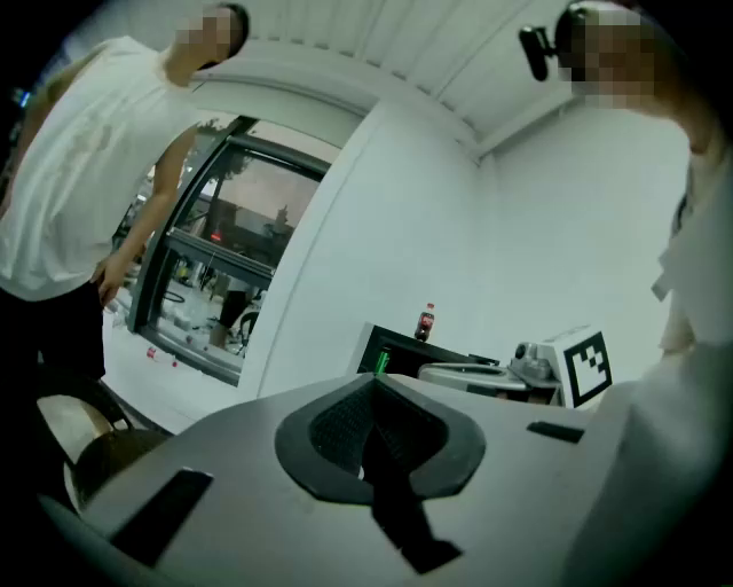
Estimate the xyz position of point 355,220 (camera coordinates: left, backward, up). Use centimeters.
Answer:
(5.8, -77.6, 34.0)

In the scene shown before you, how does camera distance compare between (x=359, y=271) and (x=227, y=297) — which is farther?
(x=227, y=297)

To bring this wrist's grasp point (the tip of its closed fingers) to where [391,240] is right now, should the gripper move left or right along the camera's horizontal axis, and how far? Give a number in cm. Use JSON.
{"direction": "right", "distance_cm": 10.5}

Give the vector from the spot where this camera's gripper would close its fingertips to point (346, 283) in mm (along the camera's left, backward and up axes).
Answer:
(102, -636, 92)

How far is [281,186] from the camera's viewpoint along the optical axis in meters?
0.966

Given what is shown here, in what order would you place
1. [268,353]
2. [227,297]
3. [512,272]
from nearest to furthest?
[268,353]
[512,272]
[227,297]

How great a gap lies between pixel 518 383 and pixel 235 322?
1.216m

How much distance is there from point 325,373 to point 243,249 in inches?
33.31

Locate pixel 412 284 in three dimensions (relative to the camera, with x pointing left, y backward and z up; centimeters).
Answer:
(-22.0, -82.8, 3.8)

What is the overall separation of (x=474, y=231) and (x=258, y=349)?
1.377 meters

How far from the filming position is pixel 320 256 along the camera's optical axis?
2.375ft

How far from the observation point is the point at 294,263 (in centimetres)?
68.5

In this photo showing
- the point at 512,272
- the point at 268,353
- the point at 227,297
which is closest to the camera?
the point at 268,353

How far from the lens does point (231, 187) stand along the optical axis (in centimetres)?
85.2

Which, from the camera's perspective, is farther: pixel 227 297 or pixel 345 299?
pixel 227 297

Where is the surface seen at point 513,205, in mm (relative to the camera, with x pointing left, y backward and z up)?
(-928, -836, 555)

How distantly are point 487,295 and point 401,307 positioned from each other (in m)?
0.511

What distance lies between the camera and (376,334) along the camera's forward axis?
0.423m

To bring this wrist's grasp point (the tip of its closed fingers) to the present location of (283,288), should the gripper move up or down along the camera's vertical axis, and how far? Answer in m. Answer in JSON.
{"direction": "up", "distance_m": 0.071}

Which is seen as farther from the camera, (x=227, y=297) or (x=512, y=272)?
(x=227, y=297)

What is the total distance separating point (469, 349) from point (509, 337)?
0.724 ft

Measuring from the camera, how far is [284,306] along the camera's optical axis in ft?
2.184

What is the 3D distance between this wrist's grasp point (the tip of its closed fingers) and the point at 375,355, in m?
0.319

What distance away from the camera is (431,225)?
894 millimetres

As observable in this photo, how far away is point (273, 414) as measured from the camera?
0.060 meters

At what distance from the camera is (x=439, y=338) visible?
85.1 centimetres

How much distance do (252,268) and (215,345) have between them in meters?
0.544
